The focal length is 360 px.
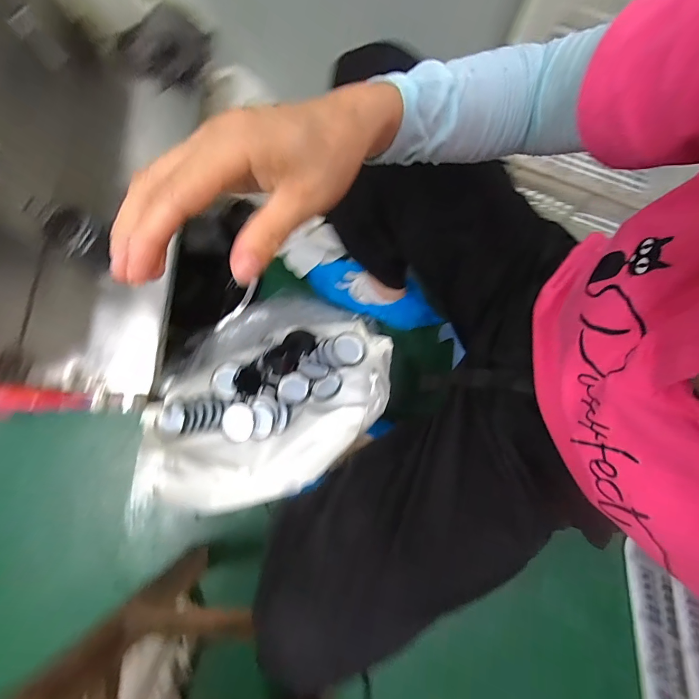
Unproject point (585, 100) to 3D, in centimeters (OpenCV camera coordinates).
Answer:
(14.3, -15.1, 21.8)

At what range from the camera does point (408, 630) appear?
30.9 cm

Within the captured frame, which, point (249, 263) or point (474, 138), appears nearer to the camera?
point (249, 263)

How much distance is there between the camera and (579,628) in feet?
2.224

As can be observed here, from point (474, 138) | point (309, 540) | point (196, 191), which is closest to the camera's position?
point (196, 191)

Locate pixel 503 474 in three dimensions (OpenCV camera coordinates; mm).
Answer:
(168, 137, 392)

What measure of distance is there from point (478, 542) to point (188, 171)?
39.7 cm

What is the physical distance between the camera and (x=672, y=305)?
0.194 meters

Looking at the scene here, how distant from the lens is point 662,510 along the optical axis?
0.648 feet

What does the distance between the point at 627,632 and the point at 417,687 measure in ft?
1.311

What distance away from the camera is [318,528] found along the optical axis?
0.361 metres

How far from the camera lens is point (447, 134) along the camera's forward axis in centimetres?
24.5

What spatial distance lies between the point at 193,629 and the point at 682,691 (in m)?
0.737

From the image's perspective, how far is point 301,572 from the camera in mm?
327

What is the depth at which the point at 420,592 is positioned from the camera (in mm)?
332

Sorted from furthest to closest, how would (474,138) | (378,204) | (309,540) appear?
(378,204) > (309,540) > (474,138)

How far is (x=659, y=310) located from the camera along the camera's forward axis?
20.2cm

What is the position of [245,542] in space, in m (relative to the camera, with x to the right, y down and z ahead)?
(-0.219, 0.406, 0.756)

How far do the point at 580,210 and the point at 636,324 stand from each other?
318mm

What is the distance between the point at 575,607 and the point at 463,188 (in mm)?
803

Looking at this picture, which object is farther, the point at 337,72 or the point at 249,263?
the point at 337,72

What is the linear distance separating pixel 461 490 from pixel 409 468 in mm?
59

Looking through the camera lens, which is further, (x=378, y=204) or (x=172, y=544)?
(x=172, y=544)
